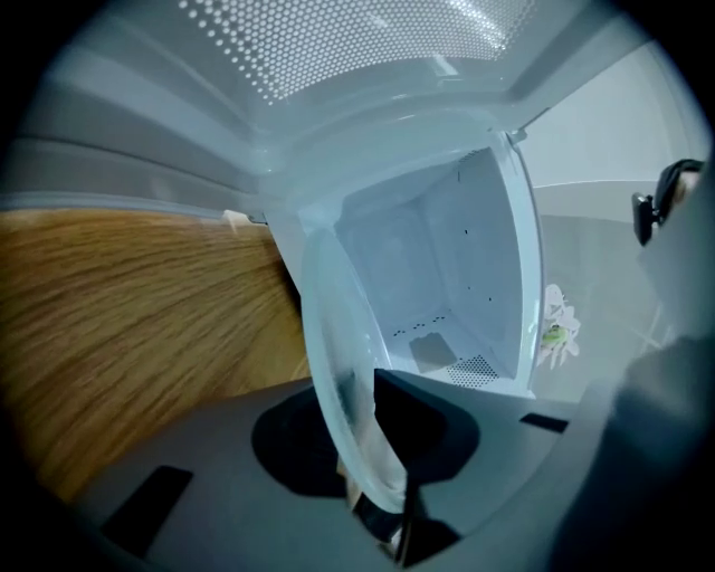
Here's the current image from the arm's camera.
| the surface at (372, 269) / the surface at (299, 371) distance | 10.7 in |
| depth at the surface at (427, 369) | 9.8 in |
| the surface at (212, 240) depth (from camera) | 3.4 in |
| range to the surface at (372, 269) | 14.3 in |
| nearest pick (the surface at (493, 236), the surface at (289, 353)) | The surface at (289, 353) |
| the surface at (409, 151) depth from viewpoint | 3.7 in |
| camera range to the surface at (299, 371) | 5.1 in |
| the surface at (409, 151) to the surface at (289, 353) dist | 6.9 in |
